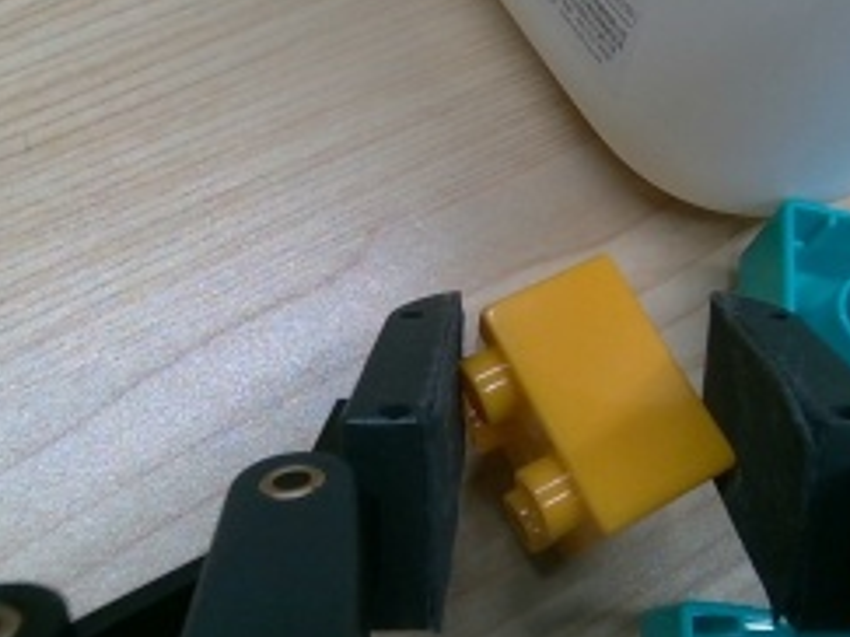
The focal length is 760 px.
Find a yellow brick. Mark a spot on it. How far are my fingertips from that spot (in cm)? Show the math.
Where the fingertips would meet: pixel (580, 359), depth ≈ 11.2 cm
Yellow brick: pixel (592, 397), depth ≈ 8.5 cm
Ahead = object depth - fingertip depth = 8.5 - 11.2 = -2.7 cm
Right of the fingertips ≈ -0.1 cm
Down from the fingertips ≈ 0.3 cm
Distance = √(ahead² + right² + down²) = √((-2.7)² + (-0.1)² + 0.3²) = 2.7 cm
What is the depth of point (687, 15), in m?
0.096
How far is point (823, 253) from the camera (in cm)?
12.2
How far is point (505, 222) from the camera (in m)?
0.136
